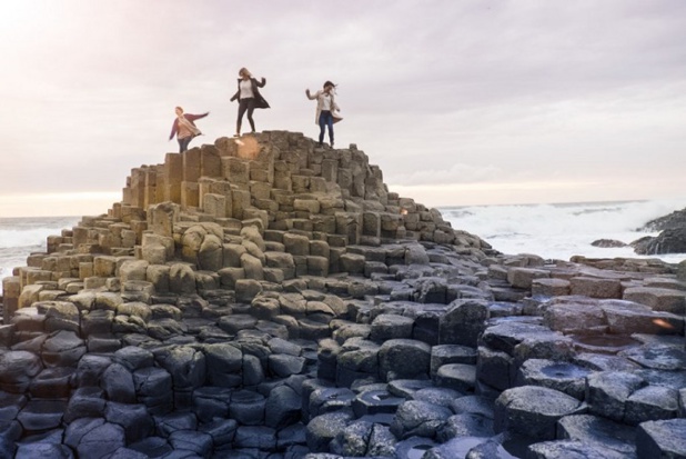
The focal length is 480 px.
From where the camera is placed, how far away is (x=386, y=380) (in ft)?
22.9

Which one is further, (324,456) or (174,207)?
(174,207)

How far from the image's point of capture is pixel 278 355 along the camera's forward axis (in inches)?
347

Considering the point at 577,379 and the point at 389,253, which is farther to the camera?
the point at 389,253

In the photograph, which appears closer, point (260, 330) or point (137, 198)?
point (260, 330)

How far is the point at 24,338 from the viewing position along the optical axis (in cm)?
878

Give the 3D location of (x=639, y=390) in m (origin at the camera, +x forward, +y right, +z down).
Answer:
(4.12, 2.53, 1.37)

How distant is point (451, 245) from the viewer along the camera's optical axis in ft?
54.3

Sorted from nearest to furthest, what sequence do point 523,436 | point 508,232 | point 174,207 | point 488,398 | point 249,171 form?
point 523,436 < point 488,398 < point 174,207 < point 249,171 < point 508,232

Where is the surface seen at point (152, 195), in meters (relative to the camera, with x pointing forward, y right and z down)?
(14.38, -5.66, -1.02)

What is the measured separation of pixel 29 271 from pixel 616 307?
1279cm

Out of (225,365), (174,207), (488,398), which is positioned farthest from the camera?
(174,207)

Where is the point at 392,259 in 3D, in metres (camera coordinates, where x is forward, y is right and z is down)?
(13.03, 1.33, 0.81)

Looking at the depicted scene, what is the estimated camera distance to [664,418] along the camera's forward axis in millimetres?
3795

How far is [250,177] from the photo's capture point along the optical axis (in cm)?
1366

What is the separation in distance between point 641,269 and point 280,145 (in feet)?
34.0

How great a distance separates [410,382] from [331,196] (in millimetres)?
8358

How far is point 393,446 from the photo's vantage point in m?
4.84

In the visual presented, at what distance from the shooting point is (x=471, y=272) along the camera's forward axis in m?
12.9

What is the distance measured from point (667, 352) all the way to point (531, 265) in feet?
26.0

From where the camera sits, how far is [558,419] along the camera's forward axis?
410cm

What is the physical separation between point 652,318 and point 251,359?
614 centimetres

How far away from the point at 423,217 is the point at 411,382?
423 inches
